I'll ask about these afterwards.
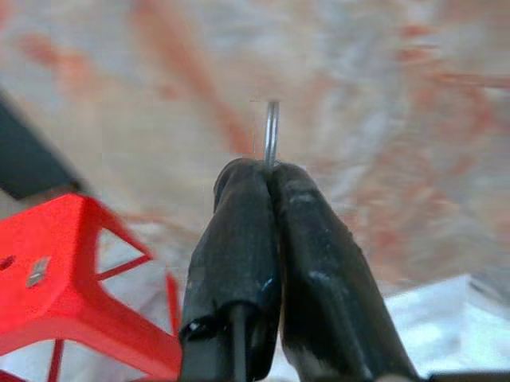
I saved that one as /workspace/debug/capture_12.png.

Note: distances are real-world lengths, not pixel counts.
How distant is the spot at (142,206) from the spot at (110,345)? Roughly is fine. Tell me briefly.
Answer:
About 14 inches apart.
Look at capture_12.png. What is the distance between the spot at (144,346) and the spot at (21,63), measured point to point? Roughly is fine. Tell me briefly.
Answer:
~21 inches
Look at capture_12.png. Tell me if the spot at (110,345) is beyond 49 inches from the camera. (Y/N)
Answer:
N.
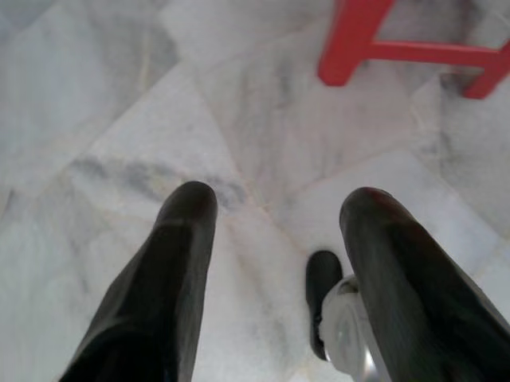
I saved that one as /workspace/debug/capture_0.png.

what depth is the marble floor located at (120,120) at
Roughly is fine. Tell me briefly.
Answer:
Roughly 28 inches.
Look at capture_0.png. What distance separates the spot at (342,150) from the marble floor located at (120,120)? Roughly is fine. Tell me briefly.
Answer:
That's roughly 19 inches.
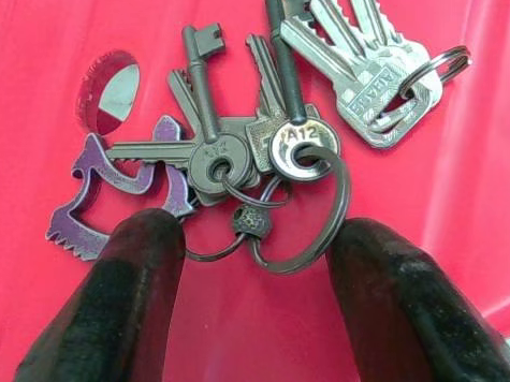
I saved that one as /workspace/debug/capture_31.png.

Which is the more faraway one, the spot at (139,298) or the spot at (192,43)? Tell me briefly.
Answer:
The spot at (192,43) is the more distant one.
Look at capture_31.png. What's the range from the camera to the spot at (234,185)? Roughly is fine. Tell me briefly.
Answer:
5 inches from the camera.
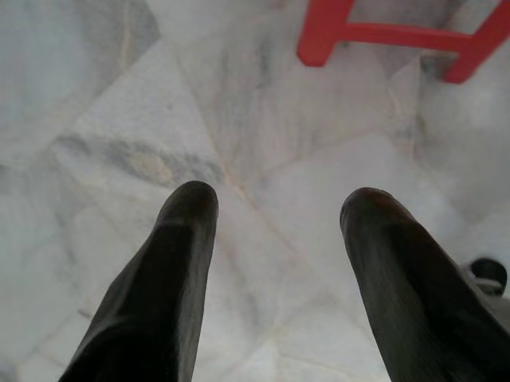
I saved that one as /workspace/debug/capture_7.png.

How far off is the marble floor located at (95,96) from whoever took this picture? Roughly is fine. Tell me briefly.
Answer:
About 29 inches from the camera.
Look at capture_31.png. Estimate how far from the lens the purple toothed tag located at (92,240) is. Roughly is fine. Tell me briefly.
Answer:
Maybe 6 inches.
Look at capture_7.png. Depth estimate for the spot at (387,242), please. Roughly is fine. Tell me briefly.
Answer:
Roughly 3 inches from the viewpoint.
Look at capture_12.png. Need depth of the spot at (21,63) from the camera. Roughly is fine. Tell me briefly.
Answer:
The spot at (21,63) sits about 8 inches away.
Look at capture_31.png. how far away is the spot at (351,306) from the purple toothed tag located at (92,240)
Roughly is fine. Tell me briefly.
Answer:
The distance is about 4 inches.
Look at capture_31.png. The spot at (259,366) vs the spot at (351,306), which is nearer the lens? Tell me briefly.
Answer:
The spot at (351,306) is closest.
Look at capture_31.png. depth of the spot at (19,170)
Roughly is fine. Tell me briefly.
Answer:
I'd say 7 inches.
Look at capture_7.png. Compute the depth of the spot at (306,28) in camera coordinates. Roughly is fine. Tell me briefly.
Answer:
Roughly 22 inches.
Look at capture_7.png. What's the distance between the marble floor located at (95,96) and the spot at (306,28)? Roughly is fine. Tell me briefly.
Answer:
I'd say 19 inches.
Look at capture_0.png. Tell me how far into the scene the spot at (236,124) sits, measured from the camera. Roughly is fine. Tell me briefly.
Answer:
Roughly 27 inches from the viewpoint.
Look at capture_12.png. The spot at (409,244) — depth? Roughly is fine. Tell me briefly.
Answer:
About 16 inches.
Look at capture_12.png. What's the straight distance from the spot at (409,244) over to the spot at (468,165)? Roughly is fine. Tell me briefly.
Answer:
~5 inches
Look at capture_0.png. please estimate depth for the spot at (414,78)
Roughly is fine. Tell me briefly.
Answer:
It's 26 inches away.
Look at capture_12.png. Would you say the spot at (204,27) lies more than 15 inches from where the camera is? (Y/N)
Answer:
N.
